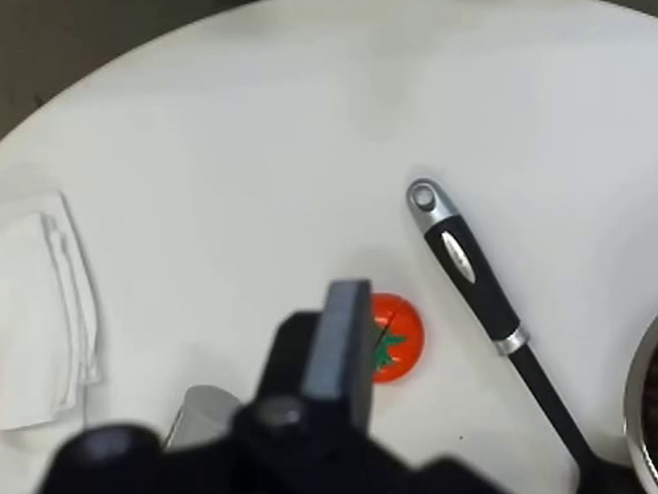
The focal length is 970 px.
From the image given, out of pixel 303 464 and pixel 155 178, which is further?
pixel 155 178

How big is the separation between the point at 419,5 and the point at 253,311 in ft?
0.795

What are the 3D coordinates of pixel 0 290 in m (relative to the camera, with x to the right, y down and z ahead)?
(-0.219, 0.029, 0.690)

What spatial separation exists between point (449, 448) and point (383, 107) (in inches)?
9.71

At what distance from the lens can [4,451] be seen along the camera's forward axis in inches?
27.66

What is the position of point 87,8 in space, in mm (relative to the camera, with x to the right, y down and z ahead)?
(-352, -354, 1472)

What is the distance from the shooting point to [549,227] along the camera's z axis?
0.652m

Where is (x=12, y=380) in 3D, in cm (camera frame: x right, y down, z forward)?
(-21.1, 8.9, 69.0)

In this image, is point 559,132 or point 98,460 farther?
point 559,132

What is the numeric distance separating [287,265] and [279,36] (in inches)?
6.25

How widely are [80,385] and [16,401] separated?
4.4 centimetres

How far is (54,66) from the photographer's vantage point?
149.6 cm

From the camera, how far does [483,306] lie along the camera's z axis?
0.633 metres

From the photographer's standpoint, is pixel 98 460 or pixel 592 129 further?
pixel 592 129

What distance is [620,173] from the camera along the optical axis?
2.088 ft

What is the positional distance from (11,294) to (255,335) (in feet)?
0.542

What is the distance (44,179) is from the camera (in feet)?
2.322

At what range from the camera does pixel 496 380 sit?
67.7 centimetres

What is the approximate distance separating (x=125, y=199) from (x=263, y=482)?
0.604 metres

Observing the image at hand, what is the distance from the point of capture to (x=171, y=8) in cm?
144.2

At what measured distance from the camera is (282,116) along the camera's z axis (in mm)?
672
